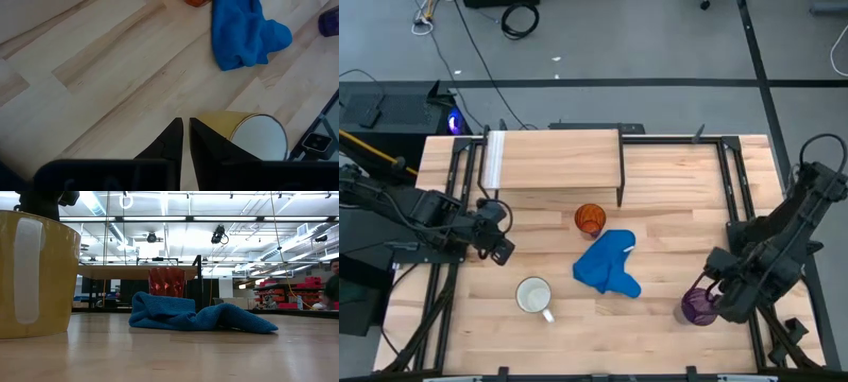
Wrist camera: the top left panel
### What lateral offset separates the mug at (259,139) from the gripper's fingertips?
right 9.8 cm

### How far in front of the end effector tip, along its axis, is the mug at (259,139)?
8.1 cm

